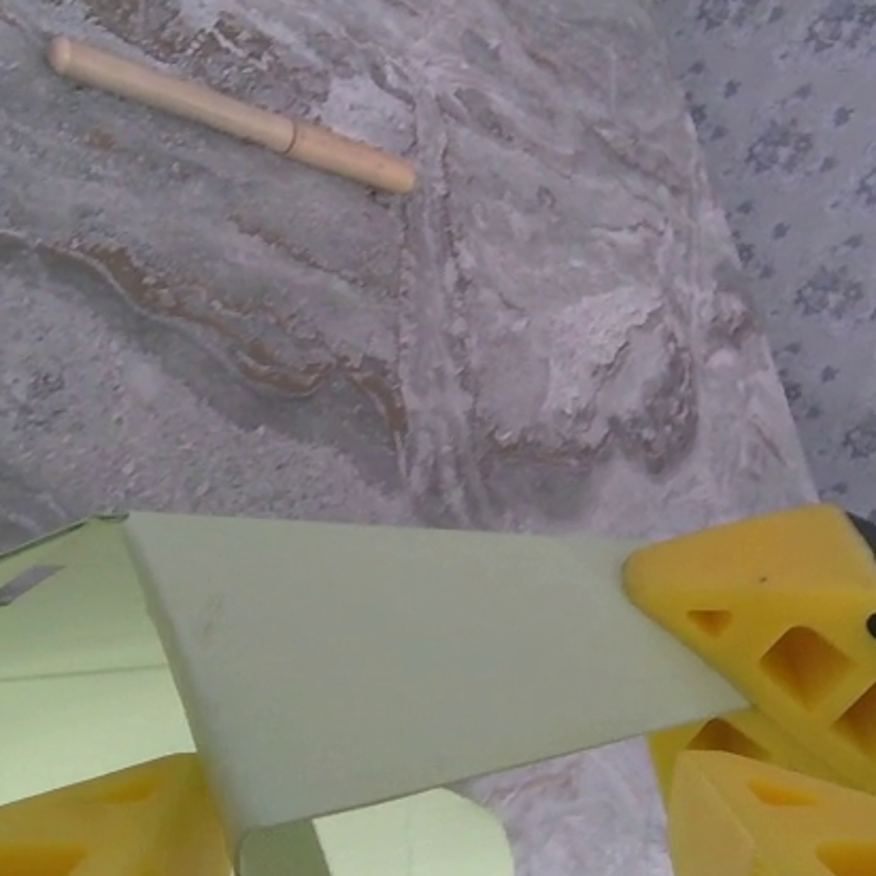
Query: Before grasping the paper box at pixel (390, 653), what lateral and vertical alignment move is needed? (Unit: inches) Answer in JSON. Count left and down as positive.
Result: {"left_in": 0.3, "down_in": -0.6}
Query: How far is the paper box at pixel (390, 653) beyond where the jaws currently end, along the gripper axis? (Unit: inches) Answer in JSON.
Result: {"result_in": 0.2}
